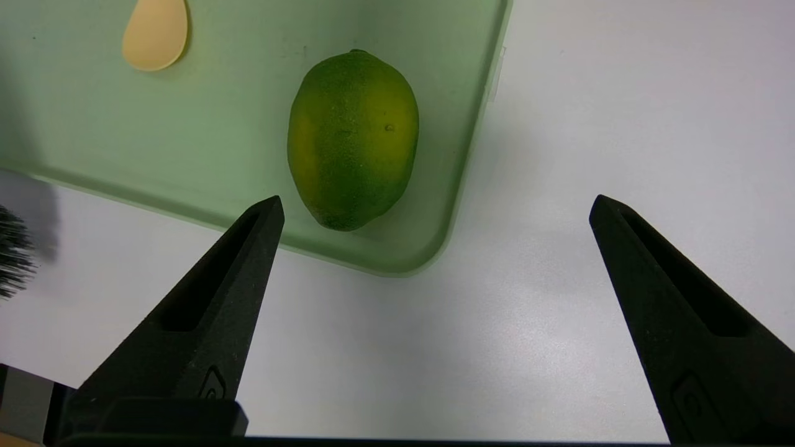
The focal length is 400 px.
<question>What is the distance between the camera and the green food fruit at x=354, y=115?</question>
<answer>Around 0.169 metres.</answer>
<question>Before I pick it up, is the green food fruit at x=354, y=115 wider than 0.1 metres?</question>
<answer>No.</answer>
